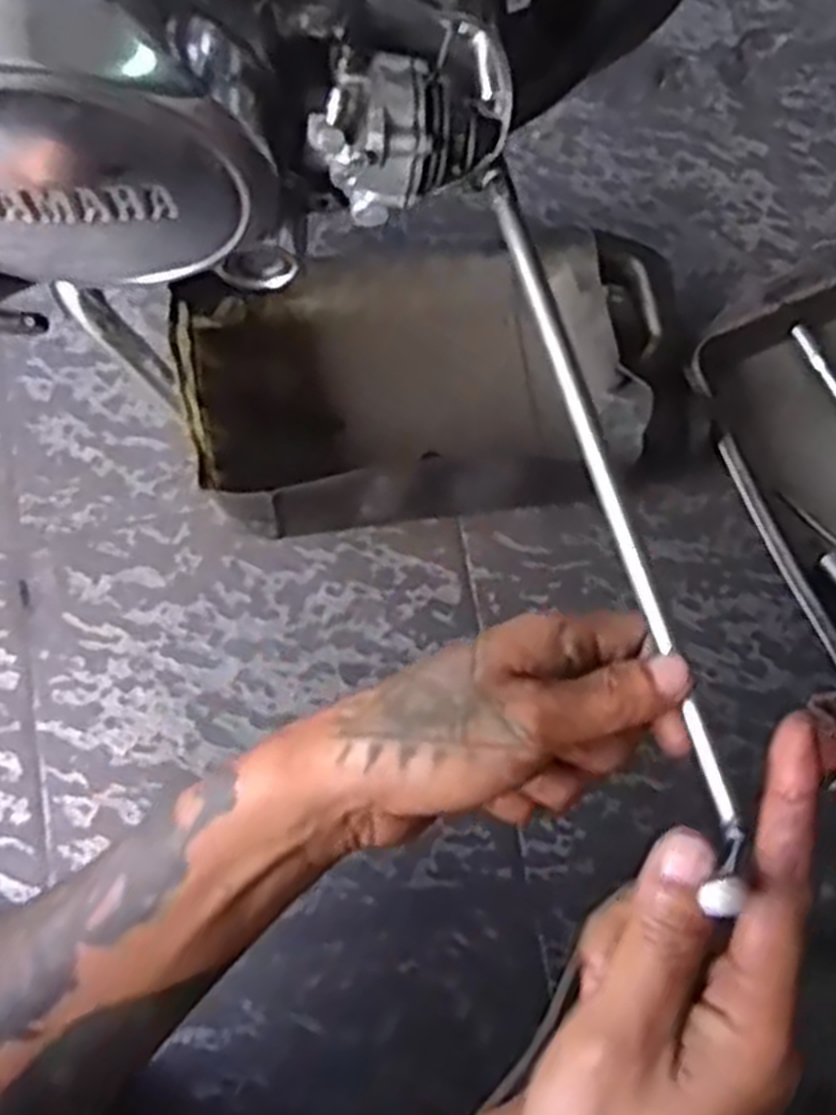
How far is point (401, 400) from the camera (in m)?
0.63
